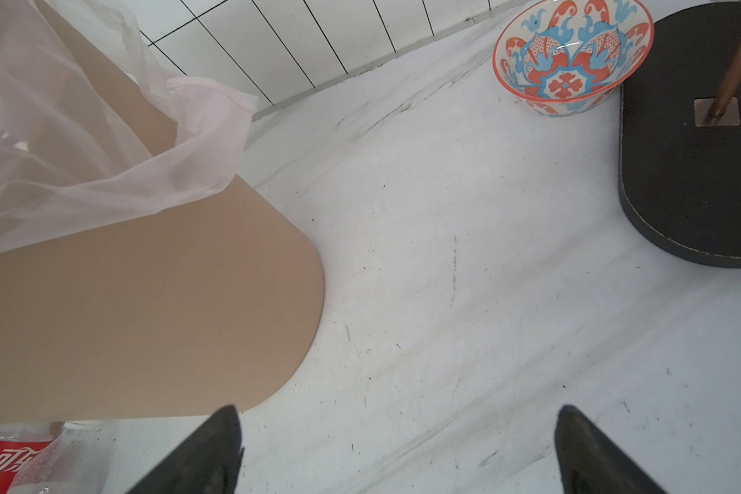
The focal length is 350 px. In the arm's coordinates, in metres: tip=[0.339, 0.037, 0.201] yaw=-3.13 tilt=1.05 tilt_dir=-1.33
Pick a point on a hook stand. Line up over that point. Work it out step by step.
Hook stand: pixel (731, 141)
Where the gripper would land: (498, 442)
Error right in the image ≈ 0.194 m
Error up in the image ≈ 0.178 m
Image right, in the arm's axes = (cos(yaw), sin(yaw)) = (cos(-3.13), sin(-3.13)) = (-1.000, -0.012)
Image up, in the arm's axes = (-sin(yaw), cos(yaw)) = (0.012, -1.000)
Move = error right × image right + error up × image up = 0.194 × (-1.000, -0.012) + 0.178 × (0.012, -1.000) = (-0.192, -0.180) m
New position = tip + move = (0.339, 0.037) + (-0.192, -0.180) = (0.147, -0.143) m
Length of the move = √((-0.192)² + (-0.180)²) = 0.263 m
Lined up to begin with (within 0.02 m)? 0.263 ≥ 0.02, so no
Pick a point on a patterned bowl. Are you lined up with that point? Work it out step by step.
Patterned bowl: pixel (573, 50)
Where the gripper would land: (498, 442)
Error right in the image ≈ 0.119 m
Error up in the image ≈ 0.315 m
Image right, in the arm's axes = (cos(yaw), sin(yaw)) = (cos(-3.13), sin(-3.13)) = (-1.000, -0.012)
Image up, in the arm's axes = (-sin(yaw), cos(yaw)) = (0.012, -1.000)
Move = error right × image right + error up × image up = 0.119 × (-1.000, -0.012) + 0.315 × (0.012, -1.000) = (-0.115, -0.316) m
New position = tip + move = (0.339, 0.037) + (-0.115, -0.316) = (0.224, -0.279) m
Length of the move = √((-0.115)² + (-0.316)²) = 0.336 m
Lined up (within 0.02 m)? 0.336 ≥ 0.02, so no
